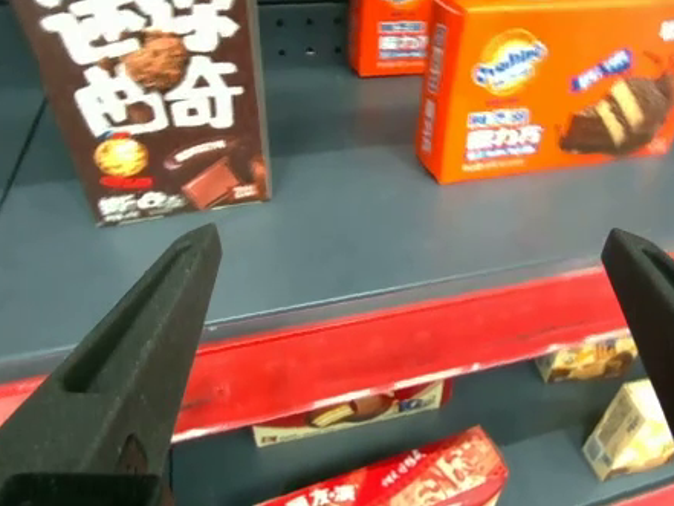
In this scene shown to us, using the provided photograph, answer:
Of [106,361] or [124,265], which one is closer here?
[106,361]

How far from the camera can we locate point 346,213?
28.7 centimetres

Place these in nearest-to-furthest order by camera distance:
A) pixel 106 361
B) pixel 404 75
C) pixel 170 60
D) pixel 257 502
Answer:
pixel 106 361 < pixel 170 60 < pixel 404 75 < pixel 257 502

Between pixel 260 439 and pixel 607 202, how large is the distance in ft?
1.68

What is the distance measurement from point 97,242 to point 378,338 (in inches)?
6.05

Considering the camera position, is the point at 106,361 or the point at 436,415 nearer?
the point at 106,361

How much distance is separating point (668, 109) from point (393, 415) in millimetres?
489

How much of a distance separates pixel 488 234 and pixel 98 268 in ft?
0.66

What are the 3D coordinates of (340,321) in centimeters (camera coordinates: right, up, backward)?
(0.2, -3.2, -23.0)

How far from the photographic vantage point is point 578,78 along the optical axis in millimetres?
286

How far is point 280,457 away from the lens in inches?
24.76

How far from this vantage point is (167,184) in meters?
0.27

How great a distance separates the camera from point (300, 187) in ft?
1.01

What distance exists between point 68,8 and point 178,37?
0.04 m

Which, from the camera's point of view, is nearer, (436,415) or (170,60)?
(170,60)

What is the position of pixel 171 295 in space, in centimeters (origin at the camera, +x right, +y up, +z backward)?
(-3.1, -0.8, -9.8)

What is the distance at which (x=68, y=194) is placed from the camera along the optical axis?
30.1 cm

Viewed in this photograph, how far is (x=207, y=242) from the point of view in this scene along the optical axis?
11.6 centimetres

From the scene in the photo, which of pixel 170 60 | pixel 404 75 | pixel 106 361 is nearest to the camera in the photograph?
pixel 106 361

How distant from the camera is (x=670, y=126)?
1.081 feet

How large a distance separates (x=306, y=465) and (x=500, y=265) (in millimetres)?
467

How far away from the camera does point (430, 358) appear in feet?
0.80

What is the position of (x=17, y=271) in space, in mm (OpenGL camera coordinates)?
(-152, -9, -250)
